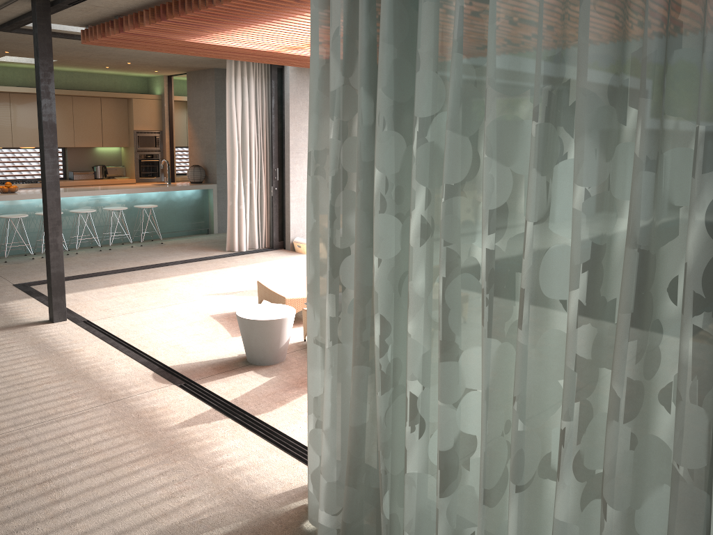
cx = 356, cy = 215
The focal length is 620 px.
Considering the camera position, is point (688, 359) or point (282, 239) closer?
point (688, 359)

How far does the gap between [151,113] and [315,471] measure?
10.8 meters

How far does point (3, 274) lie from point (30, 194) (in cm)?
165

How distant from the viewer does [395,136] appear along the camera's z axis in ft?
7.31

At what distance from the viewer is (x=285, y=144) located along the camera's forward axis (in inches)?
376

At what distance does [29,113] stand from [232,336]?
25.4ft

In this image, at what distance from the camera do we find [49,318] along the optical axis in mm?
5872

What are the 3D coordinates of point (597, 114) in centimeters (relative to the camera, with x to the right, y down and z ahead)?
(66, -28, 169)

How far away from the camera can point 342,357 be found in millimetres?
2595

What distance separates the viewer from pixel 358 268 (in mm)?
2407

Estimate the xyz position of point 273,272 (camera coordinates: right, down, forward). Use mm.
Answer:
(-1088, 750, 8112)

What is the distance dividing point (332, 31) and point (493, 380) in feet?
4.79

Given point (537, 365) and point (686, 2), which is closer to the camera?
point (686, 2)

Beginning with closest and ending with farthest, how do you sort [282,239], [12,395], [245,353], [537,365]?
[537,365] < [12,395] < [245,353] < [282,239]

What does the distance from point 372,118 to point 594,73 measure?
88 centimetres

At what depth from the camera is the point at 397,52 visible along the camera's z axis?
2.20 metres

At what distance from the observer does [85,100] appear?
456 inches

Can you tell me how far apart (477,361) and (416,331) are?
24 cm

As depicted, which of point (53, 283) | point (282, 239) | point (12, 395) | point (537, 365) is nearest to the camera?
point (537, 365)

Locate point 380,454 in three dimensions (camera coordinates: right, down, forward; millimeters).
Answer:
(93, 920, 2371)

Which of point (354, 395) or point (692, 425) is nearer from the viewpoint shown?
point (692, 425)

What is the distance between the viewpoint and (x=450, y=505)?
2.21 m

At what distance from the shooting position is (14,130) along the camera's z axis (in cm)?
1080
